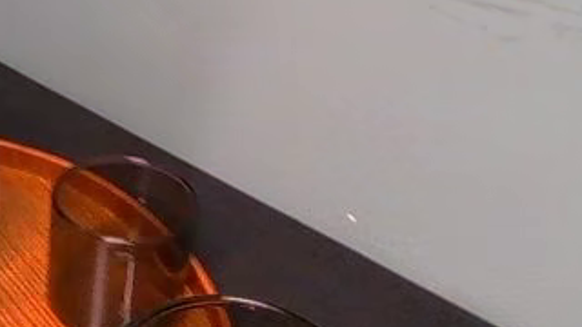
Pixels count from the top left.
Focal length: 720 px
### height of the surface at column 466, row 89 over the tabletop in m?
0.112 m

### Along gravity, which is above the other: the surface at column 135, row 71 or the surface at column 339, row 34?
The surface at column 339, row 34

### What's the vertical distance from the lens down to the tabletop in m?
0.237 m

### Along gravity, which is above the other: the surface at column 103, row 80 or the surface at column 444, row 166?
The surface at column 444, row 166

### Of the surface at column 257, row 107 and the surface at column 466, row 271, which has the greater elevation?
The surface at column 257, row 107

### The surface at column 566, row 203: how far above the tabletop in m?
0.077 m

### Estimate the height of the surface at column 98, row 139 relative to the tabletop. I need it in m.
0.000 m

